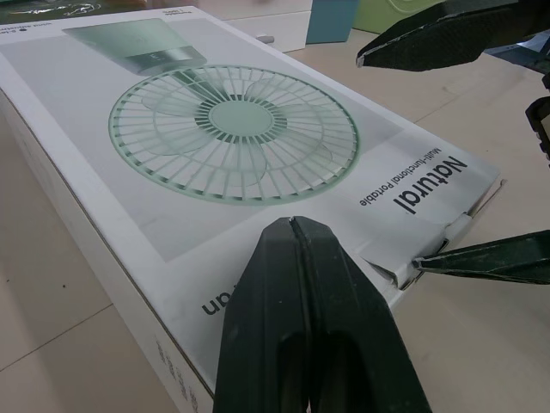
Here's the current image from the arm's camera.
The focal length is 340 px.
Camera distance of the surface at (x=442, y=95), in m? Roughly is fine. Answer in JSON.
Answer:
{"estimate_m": 0.43}
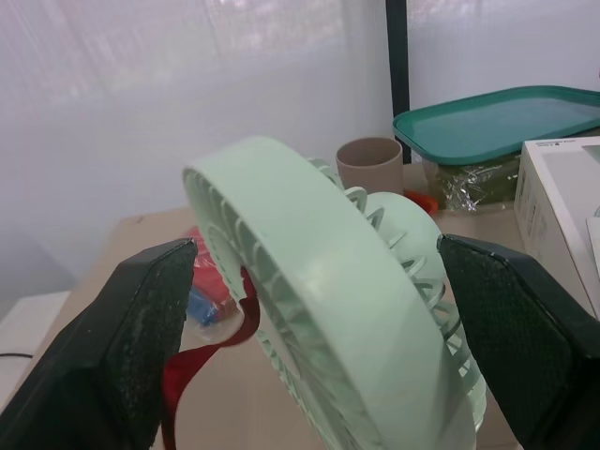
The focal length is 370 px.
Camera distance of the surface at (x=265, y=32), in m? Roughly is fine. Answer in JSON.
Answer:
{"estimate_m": 0.58}
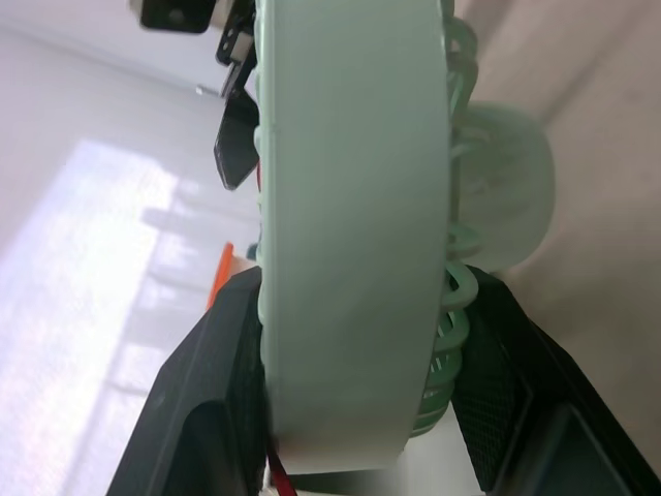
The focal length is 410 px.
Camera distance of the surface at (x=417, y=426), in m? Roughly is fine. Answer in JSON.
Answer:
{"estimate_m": 0.07}
